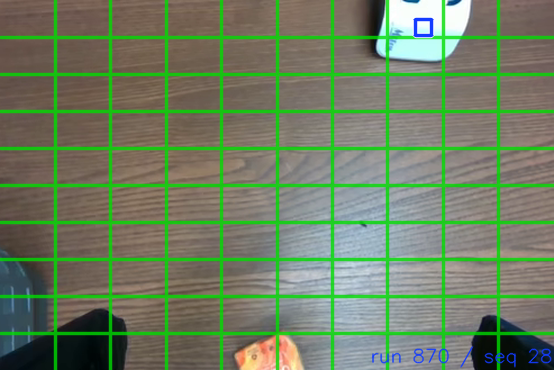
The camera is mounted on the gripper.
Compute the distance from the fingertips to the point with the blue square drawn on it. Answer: About 38.6 cm straight-line.
